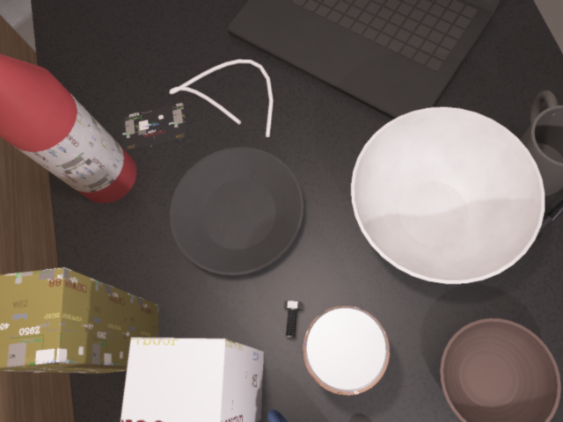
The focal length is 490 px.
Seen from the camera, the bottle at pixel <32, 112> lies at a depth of 44.9 centimetres.
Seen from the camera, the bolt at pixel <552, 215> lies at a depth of 54.7 centimetres.
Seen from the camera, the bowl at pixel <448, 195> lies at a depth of 57.7 centimetres.
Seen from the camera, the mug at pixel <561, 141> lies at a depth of 56.0 centimetres.
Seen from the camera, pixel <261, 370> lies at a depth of 53.3 centimetres.
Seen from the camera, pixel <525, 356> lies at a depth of 50.1 centimetres.
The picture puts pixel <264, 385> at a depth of 53.7 centimetres.
